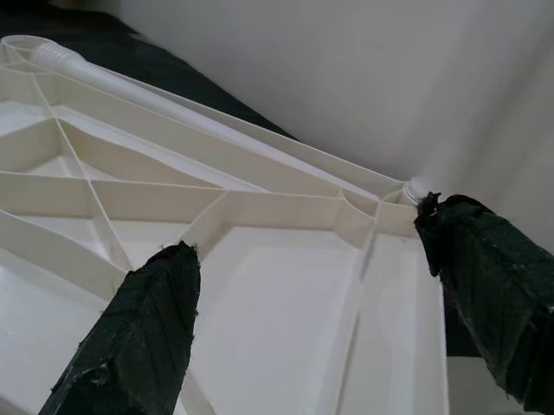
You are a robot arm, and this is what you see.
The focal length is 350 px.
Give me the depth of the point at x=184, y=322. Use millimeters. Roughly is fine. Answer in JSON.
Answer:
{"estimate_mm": 90}
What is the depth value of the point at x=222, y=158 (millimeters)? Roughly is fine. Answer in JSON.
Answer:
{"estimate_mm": 349}
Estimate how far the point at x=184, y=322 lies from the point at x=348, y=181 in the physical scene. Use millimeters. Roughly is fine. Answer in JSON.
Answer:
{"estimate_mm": 308}
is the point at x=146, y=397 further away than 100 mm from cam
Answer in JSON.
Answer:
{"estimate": false}
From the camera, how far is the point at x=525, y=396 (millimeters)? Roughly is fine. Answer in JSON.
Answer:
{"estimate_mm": 65}
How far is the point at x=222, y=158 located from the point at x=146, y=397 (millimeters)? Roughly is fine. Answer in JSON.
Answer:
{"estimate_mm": 296}
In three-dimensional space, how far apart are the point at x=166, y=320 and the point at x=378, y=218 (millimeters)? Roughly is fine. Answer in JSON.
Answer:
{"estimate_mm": 274}
